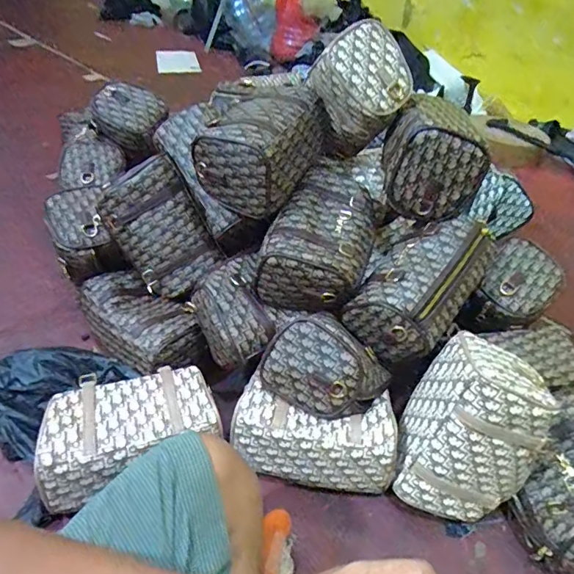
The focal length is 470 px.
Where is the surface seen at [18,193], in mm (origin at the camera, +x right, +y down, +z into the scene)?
(-599, -209, 1057)

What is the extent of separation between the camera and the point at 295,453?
2.086 feet

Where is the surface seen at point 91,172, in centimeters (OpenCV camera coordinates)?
(-38.9, -22.7, 94.3)

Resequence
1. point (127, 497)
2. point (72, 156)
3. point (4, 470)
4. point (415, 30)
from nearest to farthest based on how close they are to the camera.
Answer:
point (127, 497), point (4, 470), point (72, 156), point (415, 30)

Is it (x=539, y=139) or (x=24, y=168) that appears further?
(x=539, y=139)

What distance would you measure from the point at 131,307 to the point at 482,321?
1.928 ft

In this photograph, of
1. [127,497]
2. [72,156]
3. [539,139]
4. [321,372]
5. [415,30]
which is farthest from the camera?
[415,30]

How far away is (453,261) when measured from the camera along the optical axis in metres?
0.667

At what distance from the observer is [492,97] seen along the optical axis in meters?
2.083

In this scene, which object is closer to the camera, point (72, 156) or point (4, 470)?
point (4, 470)

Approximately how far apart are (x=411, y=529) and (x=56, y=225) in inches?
29.24

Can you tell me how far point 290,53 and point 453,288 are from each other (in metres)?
2.036

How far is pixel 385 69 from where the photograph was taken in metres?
0.723

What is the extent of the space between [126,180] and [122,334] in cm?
25.4

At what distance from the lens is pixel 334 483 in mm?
656

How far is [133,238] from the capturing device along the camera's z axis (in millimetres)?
800

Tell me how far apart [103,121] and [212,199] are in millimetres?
393

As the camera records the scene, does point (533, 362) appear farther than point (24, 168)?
No

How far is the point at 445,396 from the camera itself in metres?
0.600

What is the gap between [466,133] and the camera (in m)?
0.640

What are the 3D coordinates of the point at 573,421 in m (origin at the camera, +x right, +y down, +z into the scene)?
(0.404, 0.190, 0.668)

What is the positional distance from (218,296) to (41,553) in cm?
43.0

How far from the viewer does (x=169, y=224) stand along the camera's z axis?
2.594 feet
